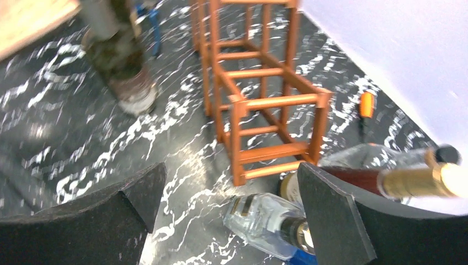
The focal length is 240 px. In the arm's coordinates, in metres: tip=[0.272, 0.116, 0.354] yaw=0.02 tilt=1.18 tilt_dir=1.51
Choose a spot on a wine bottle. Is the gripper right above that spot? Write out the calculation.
Wine bottle: at (112, 49)
Spot straight below the gripper: (197, 194)
Error right in the picture ≈ -0.121 m
Error up in the picture ≈ 0.157 m
Picture right, in the arm's axes = (cos(yaw), sin(yaw)) = (cos(0.02), sin(0.02)) = (1.000, 0.020)
Picture up, in the arm's axes = (-sin(yaw), cos(yaw)) = (-0.020, 1.000)
Move = error right × picture right + error up × picture up = -0.121 × (1.000, 0.020) + 0.157 × (-0.020, 1.000) = (-0.124, 0.155) m
New position = tip + move = (0.272, 0.116) + (-0.124, 0.155) = (0.148, 0.271) m
Distance to move = √((-0.124)² + 0.155²) = 0.198 m
Lined up (within 0.02 m)? 0.198 ≥ 0.02, so no
